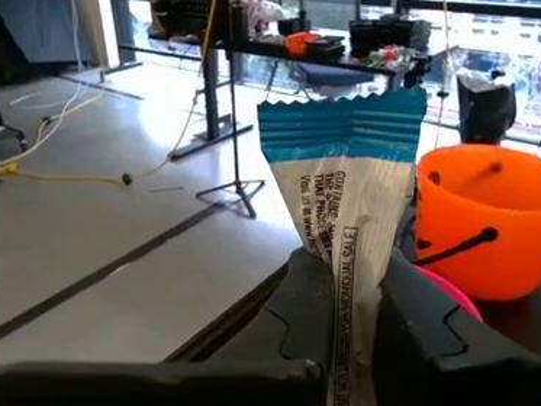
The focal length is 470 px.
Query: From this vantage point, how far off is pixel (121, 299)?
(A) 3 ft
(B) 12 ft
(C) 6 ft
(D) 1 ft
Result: C
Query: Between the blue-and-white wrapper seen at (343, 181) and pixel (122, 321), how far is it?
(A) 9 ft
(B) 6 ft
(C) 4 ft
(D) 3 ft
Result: B
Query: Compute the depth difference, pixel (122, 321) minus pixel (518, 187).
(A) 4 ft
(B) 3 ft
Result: A
